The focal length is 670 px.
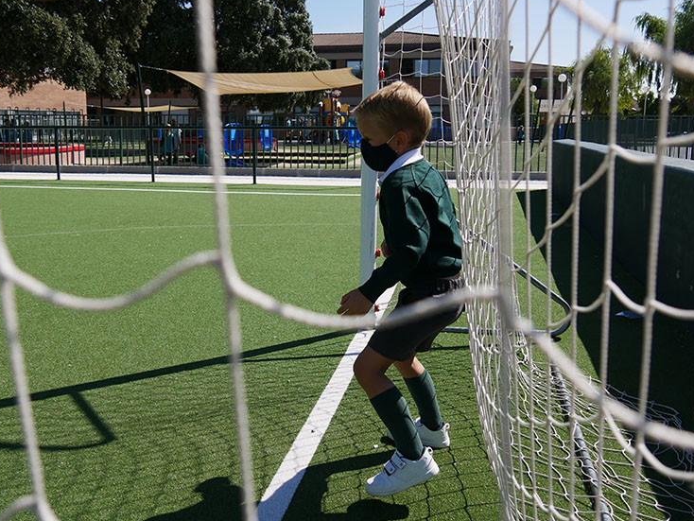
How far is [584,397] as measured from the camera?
324 centimetres

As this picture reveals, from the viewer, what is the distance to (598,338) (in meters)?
4.23

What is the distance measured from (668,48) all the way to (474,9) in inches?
76.8

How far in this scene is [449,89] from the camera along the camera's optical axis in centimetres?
283

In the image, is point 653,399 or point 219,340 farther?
point 219,340

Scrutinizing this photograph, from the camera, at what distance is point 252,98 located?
33.0 meters

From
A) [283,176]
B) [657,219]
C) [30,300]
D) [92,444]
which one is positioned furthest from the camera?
[283,176]

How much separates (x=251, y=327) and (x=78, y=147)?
631 inches

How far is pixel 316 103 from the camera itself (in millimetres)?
38079

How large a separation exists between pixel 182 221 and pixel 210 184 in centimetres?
466

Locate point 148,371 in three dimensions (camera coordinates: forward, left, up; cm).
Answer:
(366, 109, -61)

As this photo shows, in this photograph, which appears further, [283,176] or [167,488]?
[283,176]

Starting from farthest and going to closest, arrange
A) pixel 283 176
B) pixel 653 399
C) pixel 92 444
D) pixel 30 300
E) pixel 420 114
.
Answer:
1. pixel 283 176
2. pixel 30 300
3. pixel 653 399
4. pixel 92 444
5. pixel 420 114

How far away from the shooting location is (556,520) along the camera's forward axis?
7.73 feet

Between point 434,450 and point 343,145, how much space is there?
16.2 metres

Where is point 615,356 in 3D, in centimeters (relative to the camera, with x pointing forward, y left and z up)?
(393, -155, -56)

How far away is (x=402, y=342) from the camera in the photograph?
7.49ft

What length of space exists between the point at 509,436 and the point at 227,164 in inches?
645

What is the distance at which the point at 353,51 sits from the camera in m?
50.9

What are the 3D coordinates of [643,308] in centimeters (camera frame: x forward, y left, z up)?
(141, -62, -10)

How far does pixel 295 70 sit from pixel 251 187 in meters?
21.2

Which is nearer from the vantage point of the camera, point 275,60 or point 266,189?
point 266,189

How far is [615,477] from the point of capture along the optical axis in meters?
2.63
